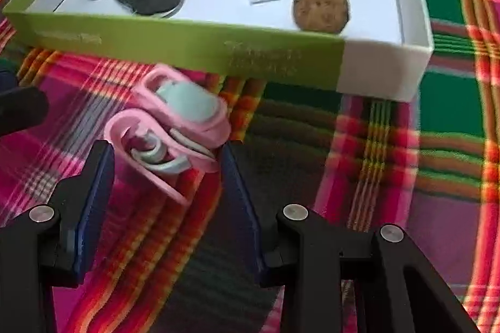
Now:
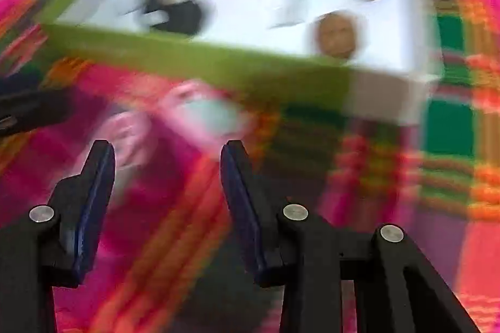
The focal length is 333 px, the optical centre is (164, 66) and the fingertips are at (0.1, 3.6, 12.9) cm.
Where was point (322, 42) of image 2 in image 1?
[306, 16]
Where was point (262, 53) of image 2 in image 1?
[243, 30]
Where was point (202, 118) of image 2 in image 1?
[182, 105]
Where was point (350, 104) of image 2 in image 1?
[340, 81]
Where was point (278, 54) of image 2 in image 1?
[259, 30]
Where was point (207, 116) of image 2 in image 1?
[187, 102]
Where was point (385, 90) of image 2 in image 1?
[377, 65]
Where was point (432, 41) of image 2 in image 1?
[421, 11]
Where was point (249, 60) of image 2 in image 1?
[228, 38]
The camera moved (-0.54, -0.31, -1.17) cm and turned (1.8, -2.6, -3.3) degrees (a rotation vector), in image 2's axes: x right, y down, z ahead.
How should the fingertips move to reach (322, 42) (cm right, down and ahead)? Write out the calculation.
Match in image 1: (306, 16)
Lens distortion: too large to triangulate
Depth by eye ~ 16.2 cm
Right of the camera ~ 8.4 cm
Down from the camera ~ -1.3 cm
From the fingertips = (right, down, depth) - fingertips = (8.4, -1.3, 16.2) - (0.1, 3.6, 12.9) = (8.3, -4.9, 3.3) cm
Would the fingertips close on that exact spot? no
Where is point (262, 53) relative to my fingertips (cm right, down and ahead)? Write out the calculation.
Match in image 1: (243, 30)
Lens distortion: small
With the camera's turn undone = (243, 30) rotated by (-1.8, 2.6, 3.3) degrees = (261, 45)
Disparity in y = 45 - 53 = -8 px, too small to triangulate
Depth by eye ~ 14.6 cm
Right of the camera = (x - centre x) * depth / focal length = (262 - 164) * 14.6 / 333 = 4.3 cm
Down from the camera = (y - centre y) * depth / focal length = (53 - 66) * 14.6 / 333 = -0.6 cm
From the fingertips = (right, down, depth) - fingertips = (4.3, -0.6, 14.6) - (0.1, 3.6, 12.9) = (4.2, -4.2, 1.7) cm
Would the fingertips close on that exact spot? no
